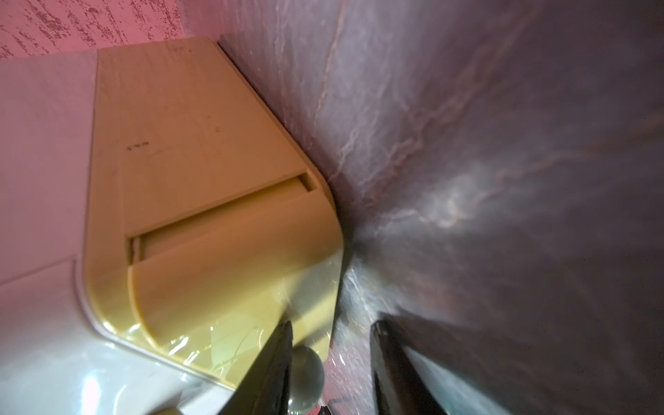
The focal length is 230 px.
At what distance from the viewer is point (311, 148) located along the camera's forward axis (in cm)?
10.0

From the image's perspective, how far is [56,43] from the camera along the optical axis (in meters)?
0.353

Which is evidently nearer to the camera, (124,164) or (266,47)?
(124,164)

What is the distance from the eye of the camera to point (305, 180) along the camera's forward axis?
3.27 inches

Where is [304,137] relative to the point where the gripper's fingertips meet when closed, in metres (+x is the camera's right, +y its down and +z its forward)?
(-0.011, -0.078, 0.008)

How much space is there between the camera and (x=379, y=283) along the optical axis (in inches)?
3.42

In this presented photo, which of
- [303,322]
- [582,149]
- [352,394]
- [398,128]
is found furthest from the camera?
[352,394]

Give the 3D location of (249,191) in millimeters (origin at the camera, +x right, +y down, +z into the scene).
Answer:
(-25, -4, 75)

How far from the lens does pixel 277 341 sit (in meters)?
0.081

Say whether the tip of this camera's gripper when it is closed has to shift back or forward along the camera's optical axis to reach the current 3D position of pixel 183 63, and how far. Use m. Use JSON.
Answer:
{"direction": "forward", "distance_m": 0.044}

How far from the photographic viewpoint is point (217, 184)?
0.250 feet

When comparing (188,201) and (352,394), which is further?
(352,394)

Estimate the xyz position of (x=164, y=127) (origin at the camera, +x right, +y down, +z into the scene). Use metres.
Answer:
(-0.068, -0.029, 0.097)

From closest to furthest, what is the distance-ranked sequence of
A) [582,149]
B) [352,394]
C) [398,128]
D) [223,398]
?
[582,149] < [398,128] < [223,398] < [352,394]

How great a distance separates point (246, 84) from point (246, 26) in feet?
0.087

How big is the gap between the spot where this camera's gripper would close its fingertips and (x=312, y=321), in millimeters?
16

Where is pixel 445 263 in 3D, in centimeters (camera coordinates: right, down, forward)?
(2.7, 1.3, 5.4)

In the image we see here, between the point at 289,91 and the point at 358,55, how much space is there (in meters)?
0.052

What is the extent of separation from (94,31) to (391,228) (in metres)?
0.544

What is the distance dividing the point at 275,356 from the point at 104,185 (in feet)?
0.248

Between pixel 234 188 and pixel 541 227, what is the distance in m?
0.074

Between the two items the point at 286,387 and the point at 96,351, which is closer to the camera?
the point at 96,351

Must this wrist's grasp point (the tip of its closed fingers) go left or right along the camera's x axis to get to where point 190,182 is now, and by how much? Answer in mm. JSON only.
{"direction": "left", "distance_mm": 46}

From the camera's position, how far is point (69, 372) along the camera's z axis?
0.205 ft

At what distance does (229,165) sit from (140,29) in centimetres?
48.2

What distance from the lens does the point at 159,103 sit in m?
0.109

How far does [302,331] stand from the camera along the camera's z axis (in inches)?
4.39
